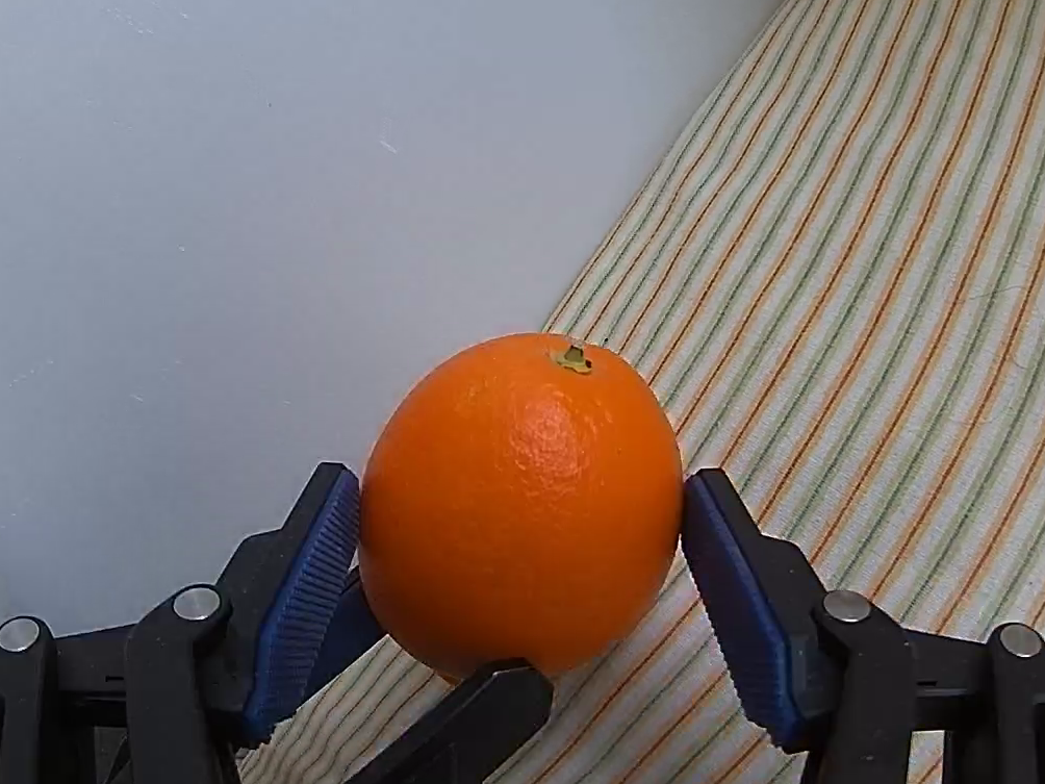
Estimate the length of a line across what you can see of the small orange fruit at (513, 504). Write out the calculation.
True size ≈ 5.7 cm
Edge pixels: (361, 504), (680, 504)
Size in pixels = 680 - 361 = 319 px
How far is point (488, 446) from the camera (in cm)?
10.3
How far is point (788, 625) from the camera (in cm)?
7.1
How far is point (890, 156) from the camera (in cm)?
22.6
